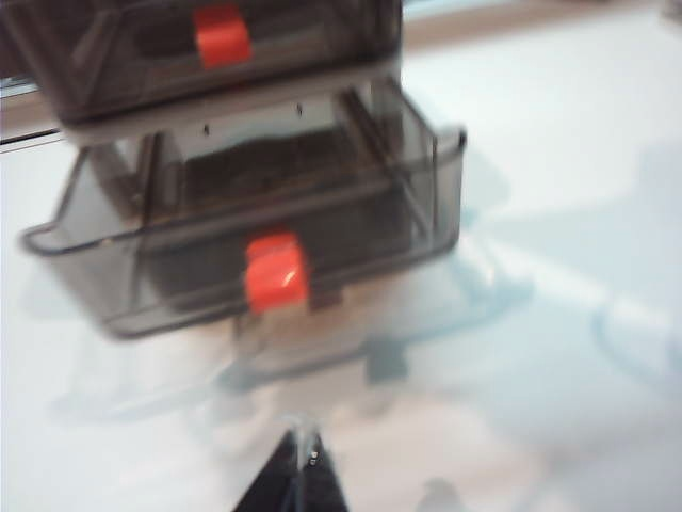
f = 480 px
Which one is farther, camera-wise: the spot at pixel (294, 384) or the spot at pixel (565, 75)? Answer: spot at pixel (565, 75)
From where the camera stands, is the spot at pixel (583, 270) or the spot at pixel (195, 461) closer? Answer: spot at pixel (195, 461)
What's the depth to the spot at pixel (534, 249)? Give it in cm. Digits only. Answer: 25.2
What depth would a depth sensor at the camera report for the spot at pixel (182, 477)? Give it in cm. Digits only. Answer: 18.7
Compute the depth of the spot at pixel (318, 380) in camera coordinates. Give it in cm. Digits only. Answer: 21.1
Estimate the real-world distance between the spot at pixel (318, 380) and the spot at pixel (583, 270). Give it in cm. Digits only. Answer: 13.8
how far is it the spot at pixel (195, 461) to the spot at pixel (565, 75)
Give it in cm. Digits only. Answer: 39.7
